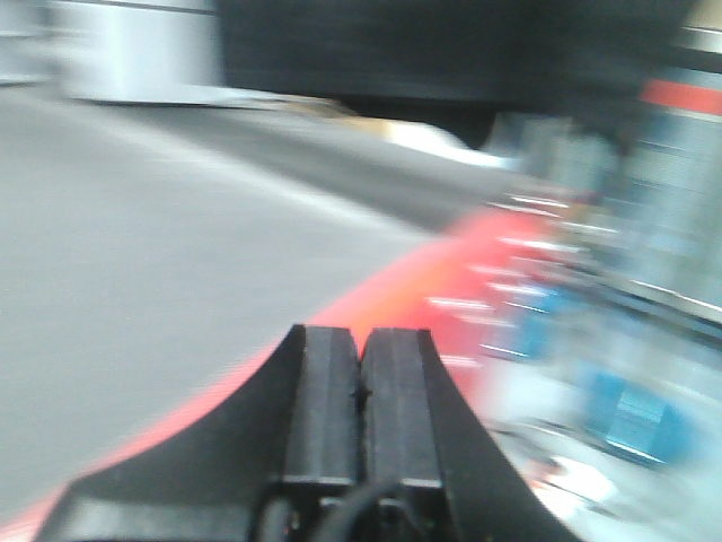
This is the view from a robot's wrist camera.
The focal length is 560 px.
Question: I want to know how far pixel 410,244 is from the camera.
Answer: It's roughly 52.0 cm from the lens.

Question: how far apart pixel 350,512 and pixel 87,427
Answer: It comes to 23.1 cm.

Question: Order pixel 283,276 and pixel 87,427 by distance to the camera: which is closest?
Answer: I'd say pixel 87,427.

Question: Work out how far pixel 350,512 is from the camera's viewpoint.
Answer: It's about 7.5 cm away.

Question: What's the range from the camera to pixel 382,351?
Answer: Estimated at 10.8 cm.

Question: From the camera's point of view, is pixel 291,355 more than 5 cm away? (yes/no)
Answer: yes

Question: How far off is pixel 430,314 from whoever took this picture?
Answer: The depth is 40.8 cm.

